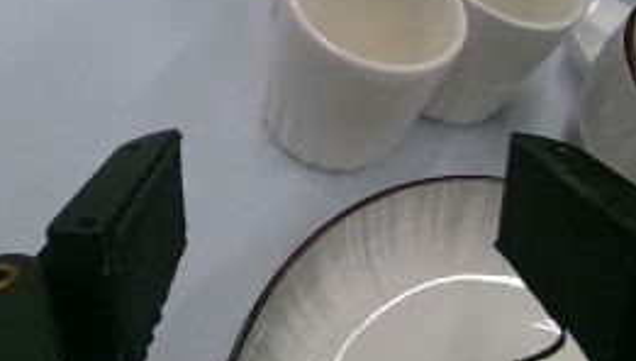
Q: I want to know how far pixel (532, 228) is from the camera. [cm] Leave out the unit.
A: 9.3
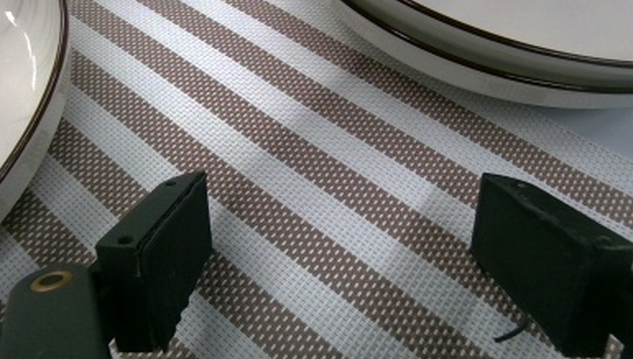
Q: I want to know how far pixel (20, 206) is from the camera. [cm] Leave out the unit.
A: 10.5
